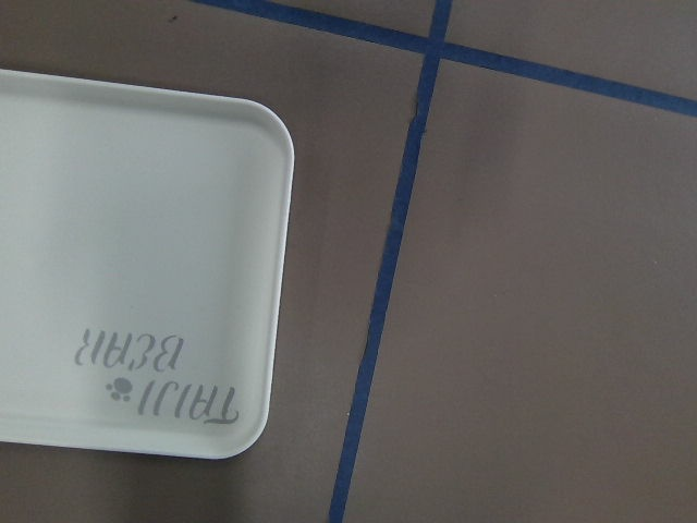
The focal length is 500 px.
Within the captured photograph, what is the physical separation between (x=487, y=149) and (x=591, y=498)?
0.836 ft

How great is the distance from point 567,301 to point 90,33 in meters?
0.35

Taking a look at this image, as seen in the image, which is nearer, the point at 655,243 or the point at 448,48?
the point at 448,48

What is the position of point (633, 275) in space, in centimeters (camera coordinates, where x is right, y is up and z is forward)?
(19.2, -1.0, 34.0)

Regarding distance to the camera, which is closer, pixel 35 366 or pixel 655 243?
pixel 35 366

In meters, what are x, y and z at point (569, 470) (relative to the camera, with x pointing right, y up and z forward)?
(0.153, -0.147, 0.351)

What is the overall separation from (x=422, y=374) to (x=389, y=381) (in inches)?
0.89

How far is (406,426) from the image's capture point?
0.34 metres

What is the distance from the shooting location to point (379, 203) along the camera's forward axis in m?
0.32

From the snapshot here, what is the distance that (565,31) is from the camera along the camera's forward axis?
0.32 m

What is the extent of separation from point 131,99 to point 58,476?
9.66 inches

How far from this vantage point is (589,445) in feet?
1.15

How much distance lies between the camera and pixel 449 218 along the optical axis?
32.8 cm

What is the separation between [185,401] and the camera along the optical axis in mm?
326

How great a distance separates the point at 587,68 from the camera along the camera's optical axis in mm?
325

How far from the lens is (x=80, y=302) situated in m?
0.32

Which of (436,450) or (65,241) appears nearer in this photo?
(65,241)

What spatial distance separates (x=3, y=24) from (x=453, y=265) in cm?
31.2

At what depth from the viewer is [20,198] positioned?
30.7 cm

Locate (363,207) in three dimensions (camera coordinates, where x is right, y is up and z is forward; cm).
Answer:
(0.9, 3.4, 32.3)

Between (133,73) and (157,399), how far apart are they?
0.670 ft
